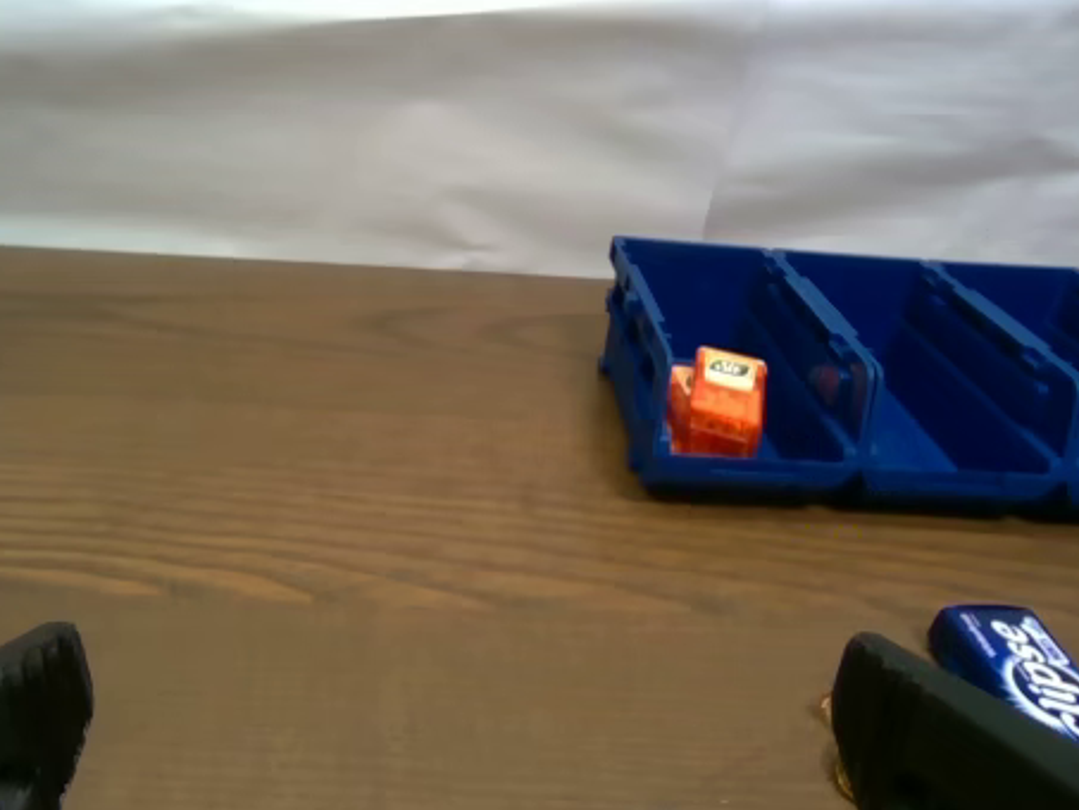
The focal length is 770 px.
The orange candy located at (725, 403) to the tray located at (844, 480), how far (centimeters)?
6.7 cm.
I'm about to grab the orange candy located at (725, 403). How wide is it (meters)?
0.047 m.
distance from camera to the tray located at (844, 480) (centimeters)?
37.7 cm.
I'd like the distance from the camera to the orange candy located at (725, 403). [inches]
15.4 in.
